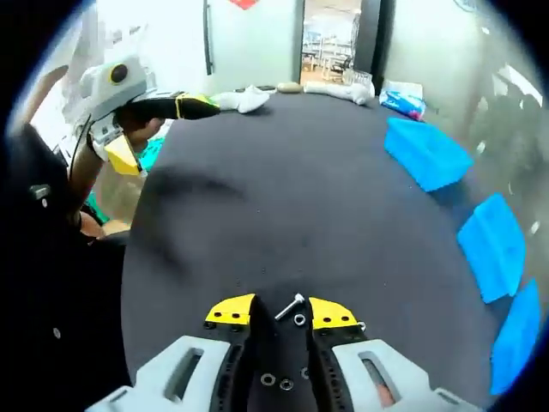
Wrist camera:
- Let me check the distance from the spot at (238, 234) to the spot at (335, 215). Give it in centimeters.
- 9.1 cm
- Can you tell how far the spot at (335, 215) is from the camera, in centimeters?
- 16.7 cm
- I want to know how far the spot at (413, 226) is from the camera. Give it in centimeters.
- 16.0 cm
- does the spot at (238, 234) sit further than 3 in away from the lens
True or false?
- True
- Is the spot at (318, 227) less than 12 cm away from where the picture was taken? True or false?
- False
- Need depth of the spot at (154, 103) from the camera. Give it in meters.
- 0.136 m
